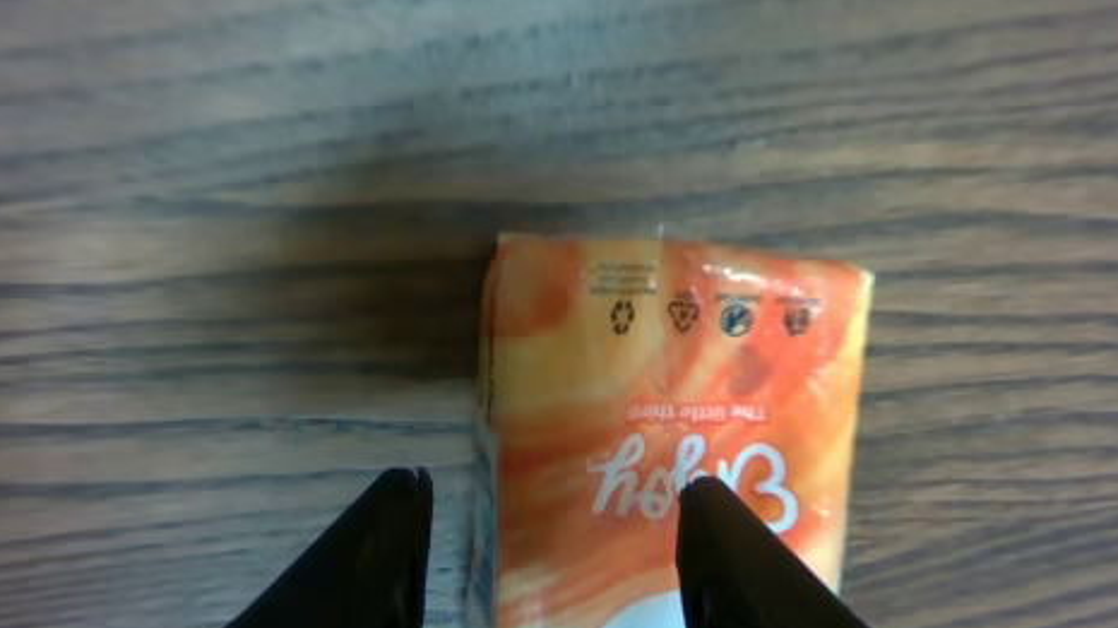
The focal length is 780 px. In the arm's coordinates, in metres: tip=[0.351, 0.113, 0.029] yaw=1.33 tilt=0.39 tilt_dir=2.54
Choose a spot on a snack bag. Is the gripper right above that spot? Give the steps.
Snack bag: pixel (672, 350)
Where the gripper would land: (550, 488)
Offset right in the picture ≈ 0.016 m
Offset up in the picture ≈ 0.018 m
Picture right, in the arm's axes = (cos(yaw), sin(yaw)) = (cos(1.33), sin(1.33)) = (0.238, 0.971)
Picture up, in the arm's axes = (-sin(yaw), cos(yaw)) = (-0.971, 0.238)
Move = offset right × picture right + offset up × picture up = 0.016 × (0.238, 0.971) + 0.018 × (-0.971, 0.238) = (-0.014, 0.020) m
Goal = tip + move = (0.351, 0.113) + (-0.014, 0.020) = (0.337, 0.133) m
Distance to move = √((-0.014)² + 0.020²) = 0.024 m
Lined up (within 0.02 m)? 0.024 ≥ 0.02, so no
